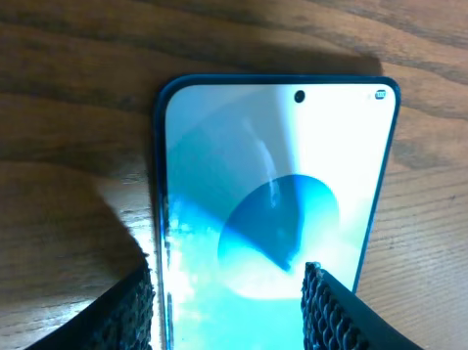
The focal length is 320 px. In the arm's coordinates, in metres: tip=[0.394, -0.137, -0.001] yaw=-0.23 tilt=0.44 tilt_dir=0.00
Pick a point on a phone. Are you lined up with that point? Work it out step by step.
Phone: pixel (273, 141)
Where the gripper would land: (224, 280)
Gap right in the picture ≈ 0.014 m
Gap up in the picture ≈ 0.043 m
Picture right, in the arm's axes = (cos(yaw), sin(yaw)) = (cos(-0.23), sin(-0.23)) = (0.974, -0.228)
Picture up, in the arm's axes = (-sin(yaw), cos(yaw)) = (0.228, 0.974)
Move = gap right × picture right + gap up × picture up = 0.014 × (0.974, -0.228) + 0.043 × (0.228, 0.974) = (0.023, 0.039) m
New position = tip + move = (0.394, -0.137) + (0.023, 0.039) = (0.417, -0.098) m
Length of the move = √(0.023² + 0.039²) = 0.045 m
Lined up (within 0.02 m)? 0.045 ≥ 0.02, so no
